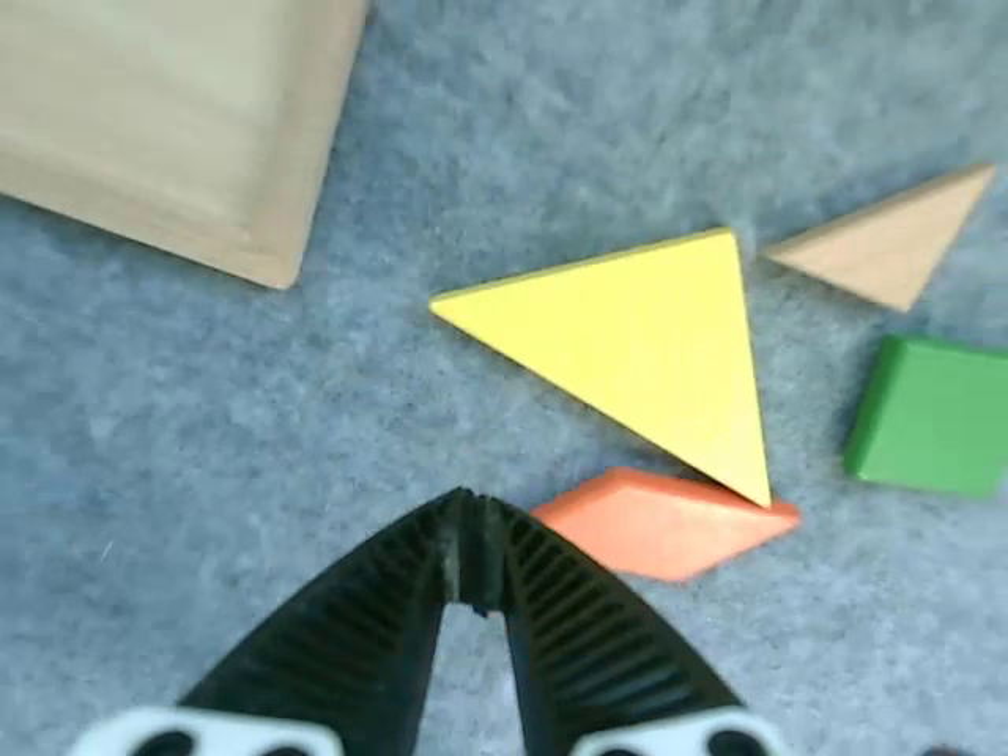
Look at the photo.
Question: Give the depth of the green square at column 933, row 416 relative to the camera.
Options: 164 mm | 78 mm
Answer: 164 mm

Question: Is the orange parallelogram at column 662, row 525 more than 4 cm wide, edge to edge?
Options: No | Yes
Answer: No

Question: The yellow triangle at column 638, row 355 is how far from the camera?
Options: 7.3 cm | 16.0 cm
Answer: 16.0 cm

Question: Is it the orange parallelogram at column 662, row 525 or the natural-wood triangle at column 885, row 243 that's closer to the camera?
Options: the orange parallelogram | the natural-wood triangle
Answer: the natural-wood triangle

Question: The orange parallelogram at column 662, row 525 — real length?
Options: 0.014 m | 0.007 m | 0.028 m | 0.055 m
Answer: 0.055 m

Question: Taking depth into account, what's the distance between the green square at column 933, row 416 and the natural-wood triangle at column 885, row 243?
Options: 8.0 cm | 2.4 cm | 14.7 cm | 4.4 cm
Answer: 4.4 cm

